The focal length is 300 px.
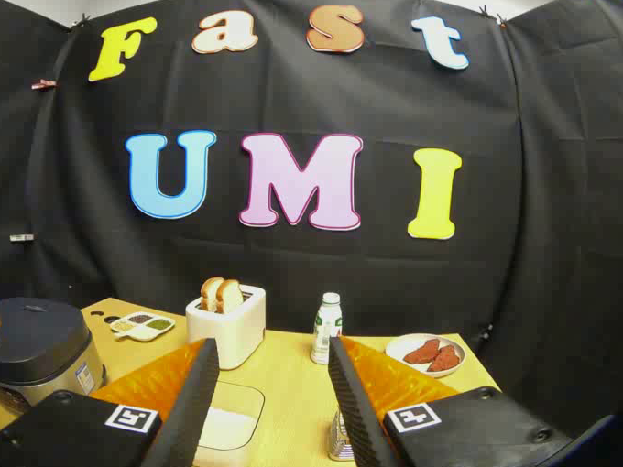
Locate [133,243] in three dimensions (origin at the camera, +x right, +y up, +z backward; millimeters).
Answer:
(-589, -48, -847)

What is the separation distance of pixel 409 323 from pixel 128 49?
150.1 centimetres

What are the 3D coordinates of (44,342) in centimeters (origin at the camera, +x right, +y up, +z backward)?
(-34.6, -18.1, -24.3)

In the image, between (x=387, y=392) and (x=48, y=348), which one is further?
(x=48, y=348)

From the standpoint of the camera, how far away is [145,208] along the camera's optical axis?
832mm

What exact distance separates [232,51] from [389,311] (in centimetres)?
109.4

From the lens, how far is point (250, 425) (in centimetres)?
38.0

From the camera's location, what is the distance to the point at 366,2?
2.472ft

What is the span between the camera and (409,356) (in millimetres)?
622

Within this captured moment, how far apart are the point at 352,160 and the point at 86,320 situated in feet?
3.130

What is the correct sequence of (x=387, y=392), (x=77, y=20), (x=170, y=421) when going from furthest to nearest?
(x=77, y=20)
(x=387, y=392)
(x=170, y=421)

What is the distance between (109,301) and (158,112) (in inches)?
29.69

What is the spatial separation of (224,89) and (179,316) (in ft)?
2.704

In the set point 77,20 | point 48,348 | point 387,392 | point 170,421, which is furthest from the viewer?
point 77,20

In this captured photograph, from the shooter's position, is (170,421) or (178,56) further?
(178,56)

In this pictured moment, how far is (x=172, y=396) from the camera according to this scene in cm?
8.4

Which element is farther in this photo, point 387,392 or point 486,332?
point 486,332

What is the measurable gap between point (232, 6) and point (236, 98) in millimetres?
473

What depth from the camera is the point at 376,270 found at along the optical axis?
0.860m

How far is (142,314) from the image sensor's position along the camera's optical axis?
74.1cm

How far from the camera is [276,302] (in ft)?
2.868

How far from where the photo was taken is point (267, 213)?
842 millimetres

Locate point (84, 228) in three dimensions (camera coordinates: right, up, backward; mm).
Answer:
(-760, 2, -775)
